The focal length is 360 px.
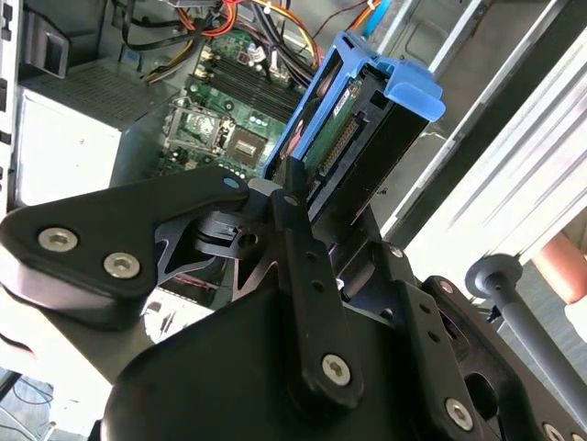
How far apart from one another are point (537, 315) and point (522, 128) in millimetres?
1735

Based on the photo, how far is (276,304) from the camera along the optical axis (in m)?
0.081

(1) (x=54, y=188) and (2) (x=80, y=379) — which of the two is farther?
(1) (x=54, y=188)

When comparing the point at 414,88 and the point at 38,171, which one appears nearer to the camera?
the point at 414,88

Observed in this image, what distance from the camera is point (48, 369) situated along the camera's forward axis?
0.071 metres

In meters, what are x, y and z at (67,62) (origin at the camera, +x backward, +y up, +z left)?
(-0.271, 0.117, 0.170)

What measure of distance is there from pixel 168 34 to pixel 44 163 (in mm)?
187

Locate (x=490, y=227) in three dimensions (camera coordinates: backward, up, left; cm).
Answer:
(-50.2, -1.2, -27.5)

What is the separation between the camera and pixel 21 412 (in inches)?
90.45

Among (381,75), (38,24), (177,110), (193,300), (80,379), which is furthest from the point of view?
(177,110)

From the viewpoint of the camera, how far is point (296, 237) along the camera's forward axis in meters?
0.095

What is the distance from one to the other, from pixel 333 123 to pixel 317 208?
0.110 ft

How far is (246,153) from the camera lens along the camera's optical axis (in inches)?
17.55

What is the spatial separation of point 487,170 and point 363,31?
251 millimetres

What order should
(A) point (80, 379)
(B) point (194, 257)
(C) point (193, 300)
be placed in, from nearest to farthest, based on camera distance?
(A) point (80, 379), (B) point (194, 257), (C) point (193, 300)

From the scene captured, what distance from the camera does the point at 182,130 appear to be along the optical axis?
43.3cm

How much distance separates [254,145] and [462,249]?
332mm

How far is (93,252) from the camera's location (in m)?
0.069

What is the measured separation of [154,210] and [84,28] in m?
0.376

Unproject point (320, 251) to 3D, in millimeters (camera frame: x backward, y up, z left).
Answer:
(-95, -9, -7)

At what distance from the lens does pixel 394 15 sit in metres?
0.293

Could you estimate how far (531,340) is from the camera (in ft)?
1.521
